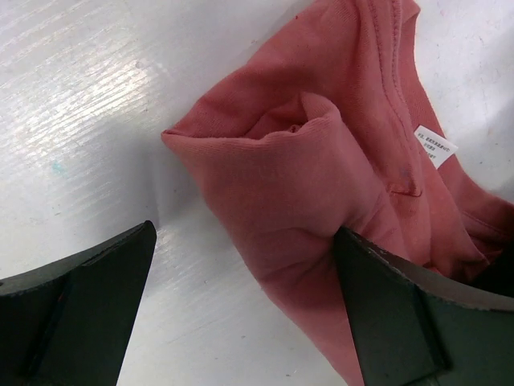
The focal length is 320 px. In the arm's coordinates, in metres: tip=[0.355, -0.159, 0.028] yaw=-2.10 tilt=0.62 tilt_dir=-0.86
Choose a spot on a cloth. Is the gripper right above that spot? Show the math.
Cloth: pixel (299, 149)
Going straight down, the gripper lands at: (243, 232)
Error right in the picture ~ 0.018 m
Error up in the picture ~ 0.042 m
Picture right, in the arm's axes = (cos(yaw), sin(yaw)) = (cos(-2.10), sin(-2.10)) = (-0.505, -0.863)
Picture up, in the arm's axes = (-sin(yaw), cos(yaw)) = (0.863, -0.505)
Move = error right * picture right + error up * picture up = 0.018 * (-0.505, -0.863) + 0.042 * (0.863, -0.505) = (0.027, -0.037) m
Target = tip + move = (0.355, -0.159) + (0.027, -0.037) = (0.382, -0.196) m
Distance to move = sqrt(0.027**2 + (-0.037)**2) = 0.046 m
Lined up (within 0.02 m)? 0.046 >= 0.02, so no
